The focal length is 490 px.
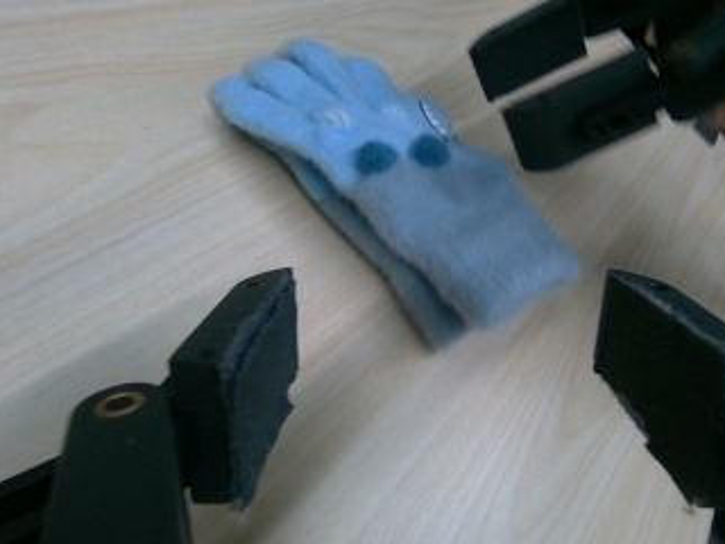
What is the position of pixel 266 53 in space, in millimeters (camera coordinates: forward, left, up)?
(203, 38, 89)

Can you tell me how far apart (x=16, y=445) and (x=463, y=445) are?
0.376ft

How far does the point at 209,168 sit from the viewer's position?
0.165 m

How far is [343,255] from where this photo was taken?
17.0 cm

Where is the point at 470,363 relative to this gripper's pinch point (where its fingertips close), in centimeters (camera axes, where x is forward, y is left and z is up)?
(5.7, -1.8, -2.4)

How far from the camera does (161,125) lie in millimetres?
166

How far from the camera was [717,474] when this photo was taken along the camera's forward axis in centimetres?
6.7

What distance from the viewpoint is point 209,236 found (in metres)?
0.153

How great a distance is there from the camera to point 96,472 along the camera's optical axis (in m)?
0.056

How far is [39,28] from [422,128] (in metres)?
0.129

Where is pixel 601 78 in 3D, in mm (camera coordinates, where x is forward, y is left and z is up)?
(126, -64, 52)

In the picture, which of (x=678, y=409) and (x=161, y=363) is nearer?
(x=678, y=409)

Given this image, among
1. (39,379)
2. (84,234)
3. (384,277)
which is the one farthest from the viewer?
(384,277)

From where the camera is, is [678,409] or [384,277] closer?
[678,409]

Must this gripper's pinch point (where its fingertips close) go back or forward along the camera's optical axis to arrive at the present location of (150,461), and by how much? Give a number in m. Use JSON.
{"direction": "back", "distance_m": 0.055}

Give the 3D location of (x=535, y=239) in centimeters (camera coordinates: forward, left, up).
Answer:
(16.6, -6.0, 1.1)

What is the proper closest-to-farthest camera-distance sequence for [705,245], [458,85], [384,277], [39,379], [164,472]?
1. [164,472]
2. [39,379]
3. [384,277]
4. [458,85]
5. [705,245]

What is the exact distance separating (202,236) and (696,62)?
141 millimetres

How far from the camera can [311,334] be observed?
151 millimetres

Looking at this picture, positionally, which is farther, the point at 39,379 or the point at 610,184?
the point at 610,184

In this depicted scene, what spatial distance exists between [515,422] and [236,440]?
119 millimetres

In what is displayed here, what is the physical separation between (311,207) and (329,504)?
95 millimetres

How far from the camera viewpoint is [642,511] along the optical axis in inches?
6.57

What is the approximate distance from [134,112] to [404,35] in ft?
0.483

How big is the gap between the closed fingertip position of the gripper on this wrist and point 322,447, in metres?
0.056

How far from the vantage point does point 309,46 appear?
0.653ft

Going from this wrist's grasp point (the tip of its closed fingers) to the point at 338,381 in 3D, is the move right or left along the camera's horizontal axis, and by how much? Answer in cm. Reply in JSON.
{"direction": "left", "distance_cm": 2.6}
